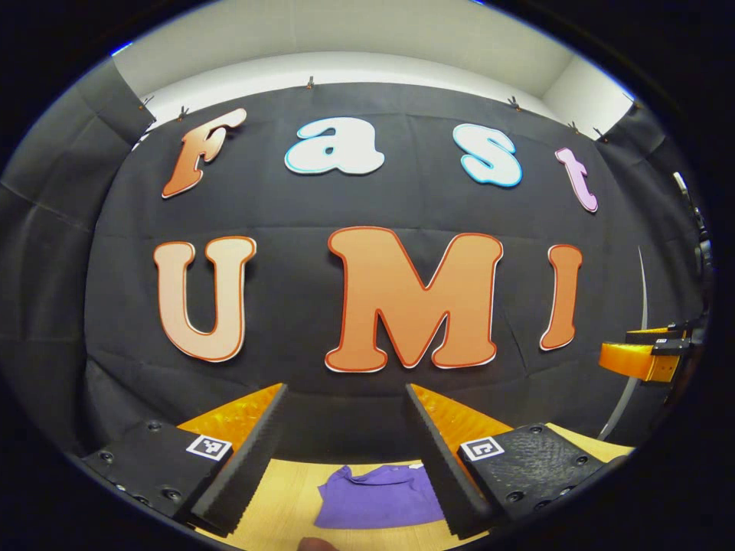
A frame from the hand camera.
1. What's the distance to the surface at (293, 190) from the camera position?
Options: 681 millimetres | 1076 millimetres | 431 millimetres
431 millimetres
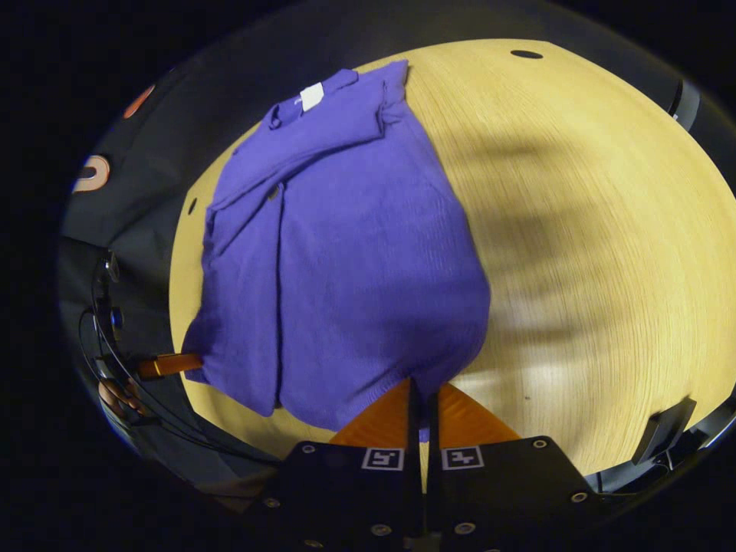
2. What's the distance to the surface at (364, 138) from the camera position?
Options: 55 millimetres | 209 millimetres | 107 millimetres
209 millimetres
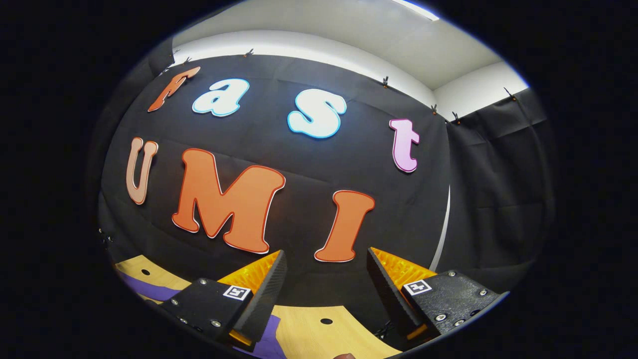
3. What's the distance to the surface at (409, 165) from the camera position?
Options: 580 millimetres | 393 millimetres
580 millimetres
